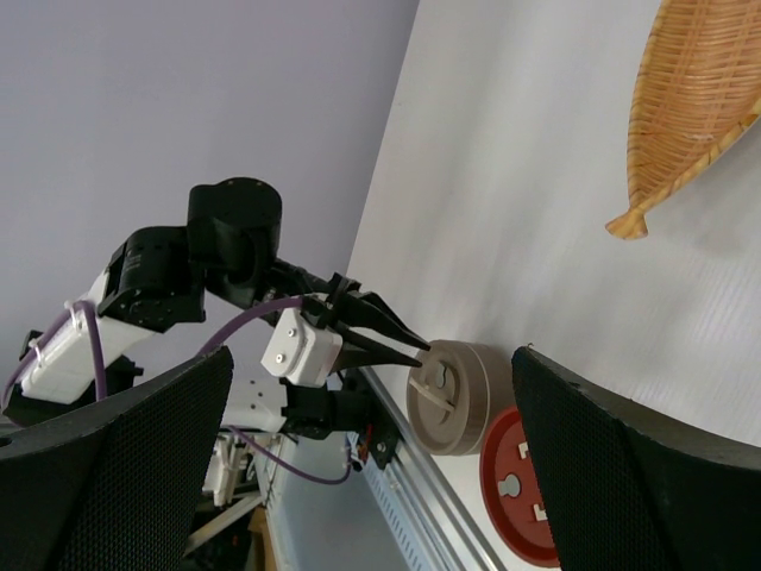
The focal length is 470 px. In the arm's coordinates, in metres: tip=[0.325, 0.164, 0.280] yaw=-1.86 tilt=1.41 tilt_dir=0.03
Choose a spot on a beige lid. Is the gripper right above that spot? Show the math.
Beige lid: pixel (460, 387)
Spot straight below the gripper: right of the picture
Error right in the picture ≈ -0.229 m
Error up in the picture ≈ 0.030 m
Picture right, in the arm's axes = (cos(yaw), sin(yaw)) = (cos(-1.86), sin(-1.86)) = (-0.285, -0.958)
Picture up, in the arm's axes = (-sin(yaw), cos(yaw)) = (0.958, -0.285)
Move = error right · picture right + error up · picture up = -0.229 · (-0.285, -0.958) + 0.030 · (0.958, -0.285) = (0.094, 0.211) m
Target = tip + move = (0.325, 0.164) + (0.094, 0.211) = (0.419, 0.375) m
Distance to move = √(0.094² + 0.211²) = 0.231 m
Lined up (within 0.02 m)? 0.231 ≥ 0.02, so no
